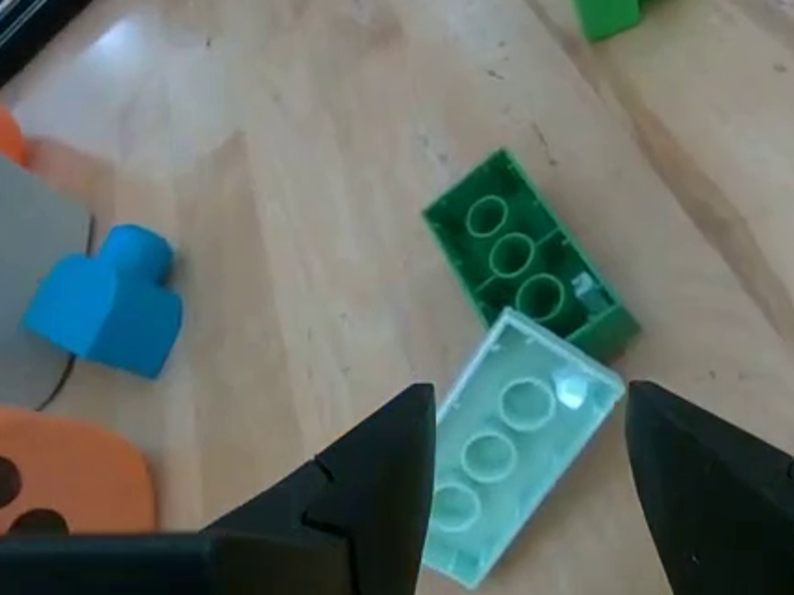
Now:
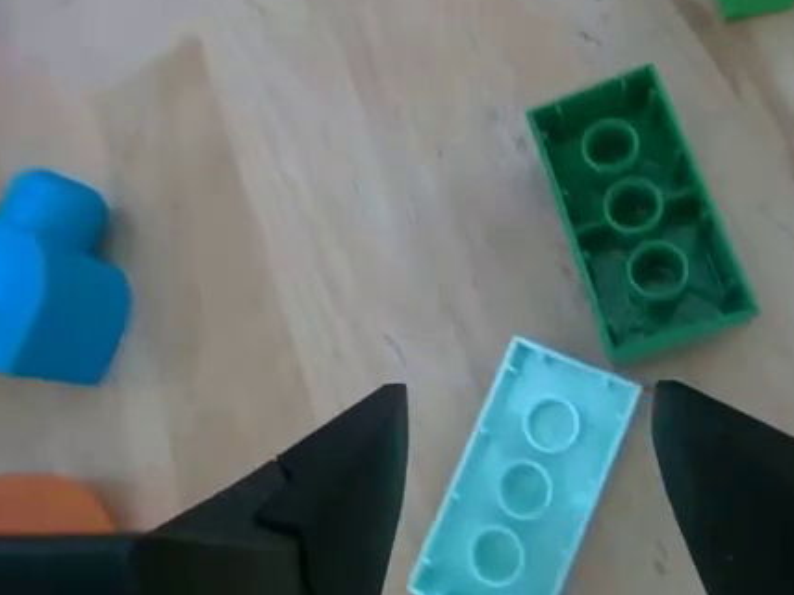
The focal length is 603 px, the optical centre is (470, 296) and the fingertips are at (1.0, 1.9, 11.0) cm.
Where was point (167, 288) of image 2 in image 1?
[206, 306]
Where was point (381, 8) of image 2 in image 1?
[358, 86]
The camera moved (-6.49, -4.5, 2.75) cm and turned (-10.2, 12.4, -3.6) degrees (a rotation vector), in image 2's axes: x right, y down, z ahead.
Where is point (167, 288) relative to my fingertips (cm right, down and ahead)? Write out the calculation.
Match in image 1: (206, 306)
Lens distortion: small
With the camera's turn undone = (206, 306) rotated by (10.2, -12.4, 3.6) degrees = (28, 168)
Parallax in x = 28 - 167 = -139 px
Pixels from centre = 28 - 470 = -442 px
Depth = (focal length · move right - pixels from centre · move ahead) / parallax = (603 · (-6.49) - (-442) · 2.75) / (-139) = (-3913.47 - (-1215.5)) / (-139) = -2697.97 / (-139) = 19.4 cm
Right of the camera = (x - centre x) · depth / focal length = (167 - 470) · 19.4 / 603 = -9.7 cm
Down from the camera = (y - centre y) · depth / focal length = (288 - 296) · 19.4 / 603 = -0.3 cm
From the fingertips = (right, down, depth) - fingertips = (-9.7, -0.3, 19.4) - (1.0, 1.9, 11.0) = (-10.7, -2.2, 8.4) cm
Would the fingertips close on that exact spot? no
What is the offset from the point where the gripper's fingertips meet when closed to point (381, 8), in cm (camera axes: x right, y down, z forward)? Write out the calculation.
Match in image 1: (358, 86)
Lens distortion: small
With the camera's turn undone = (358, 86) rotated by (10.2, -12.4, 3.6) degrees = (218, -77)
Parallax in x = 218 - 381 = -163 px
Pixels from centre = 218 - 470 = -252 px
Depth = (focal length · move right - pixels from centre · move ahead) / parallax = (603 · (-6.49) - (-252) · 2.75) / (-163) = (-3913.47 - (-693)) / (-163) = -3220.47 / (-163) = 19.8 cm
Right of the camera = (x - centre x) · depth / focal length = (381 - 470) · 19.8 / 603 = -2.9 cm
Down from the camera = (y - centre y) · depth / focal length = (8 - 296) · 19.8 / 603 = -9.5 cm
From the fingertips = (right, down, depth) - fingertips = (-2.9, -9.5, 19.8) - (1.0, 1.9, 11.0) = (-3.9, -11.4, 8.8) cm
Would the fingertips close on that exact spot? no
